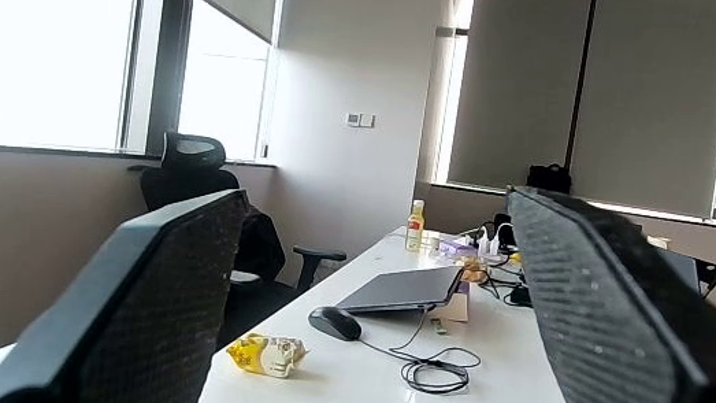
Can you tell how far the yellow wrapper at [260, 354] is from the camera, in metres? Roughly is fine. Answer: ~0.56 m
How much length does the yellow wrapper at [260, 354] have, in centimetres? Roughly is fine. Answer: ~10 cm
